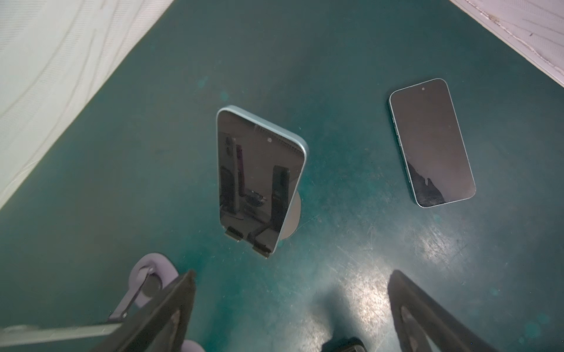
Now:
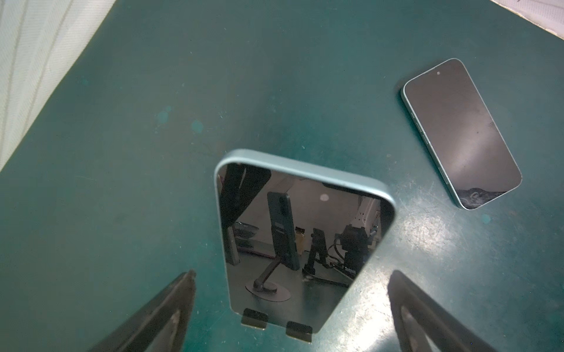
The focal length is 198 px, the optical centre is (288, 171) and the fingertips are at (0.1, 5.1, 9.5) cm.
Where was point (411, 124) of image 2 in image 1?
[391, 127]
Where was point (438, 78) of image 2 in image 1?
[422, 93]
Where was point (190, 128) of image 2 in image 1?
[219, 96]
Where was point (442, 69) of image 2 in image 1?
[427, 86]
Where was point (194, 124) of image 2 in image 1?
[222, 93]
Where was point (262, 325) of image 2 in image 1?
[238, 238]
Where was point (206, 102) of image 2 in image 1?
[234, 78]
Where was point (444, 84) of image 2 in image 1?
[426, 99]
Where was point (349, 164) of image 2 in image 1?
[332, 148]
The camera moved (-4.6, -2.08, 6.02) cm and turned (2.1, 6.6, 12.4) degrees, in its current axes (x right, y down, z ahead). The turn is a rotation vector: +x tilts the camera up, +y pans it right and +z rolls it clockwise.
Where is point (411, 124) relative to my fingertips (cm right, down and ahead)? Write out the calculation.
Same point in image 1: (391, 127)
Lens distortion: small
With the camera's turn undone = (391, 127) rotated by (-2.1, -6.6, -12.4) degrees = (353, 119)
Shift in x = 353 - 411 = -58 px
Pixels from centre = 353 - 288 = 65 px
Depth = (focal length · move right - pixels from centre · move ahead) / shift = (198 · (-4.6) - 65 · 6.02) / (-58) = (-910.8 - 391.3) / (-58) = -1302.1 / (-58) = 22.4 cm
Right of the camera ≈ 13.8 cm
Down from the camera ≈ -4.9 cm
Offset = (right, down, depth) - fingertips = (13.8, -4.9, 22.4) - (0.1, 5.1, 9.5) = (13.7, -10.0, 12.9) cm
Would the fingertips close on that exact spot? no
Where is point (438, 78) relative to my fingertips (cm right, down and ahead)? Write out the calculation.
Same point in image 1: (422, 93)
Lens distortion: small
With the camera's turn undone = (422, 93) rotated by (-2.1, -6.6, -12.4) degrees = (372, 83)
Shift in x = 372 - 438 = -66 px
Pixels from centre = 372 - 288 = 84 px
Depth = (focal length · move right - pixels from centre · move ahead) / shift = (198 · (-4.6) - 84 · 6.02) / (-66) = (-910.8 - 505.68) / (-66) = -1416.48 / (-66) = 21.5 cm
Right of the camera ≈ 16.3 cm
Down from the camera ≈ -9.4 cm
Offset = (right, down, depth) - fingertips = (16.3, -9.4, 21.5) - (0.1, 5.1, 9.5) = (16.2, -14.5, 12.0) cm
Would the fingertips close on that exact spot? no
